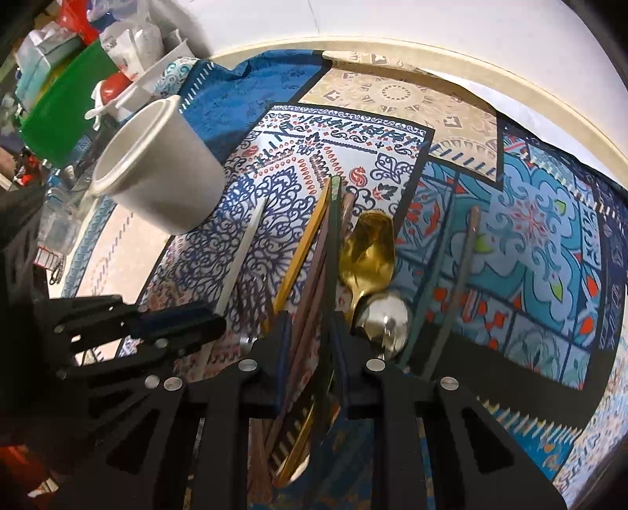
Looking at this photo, what's the depth of the white chopstick seen at 243,251 in cm? Answer in JSON.
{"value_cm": 17.3}
Has the spot at 350,124 got more than 9 cm of space between it and the camera? Answer in JSON.
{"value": true}
nearer the camera? the spot at 398,362 or the spot at 165,175
Answer in JSON.
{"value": "spot at 398,362"}
how far away is the spot at 268,225 from the camera in this shot
(in cm) Answer in JSON.
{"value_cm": 17.5}
From the white chopstick seen at 243,251, how far is the spot at 350,124 in cm? Answer in JSON.
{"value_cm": 14.6}
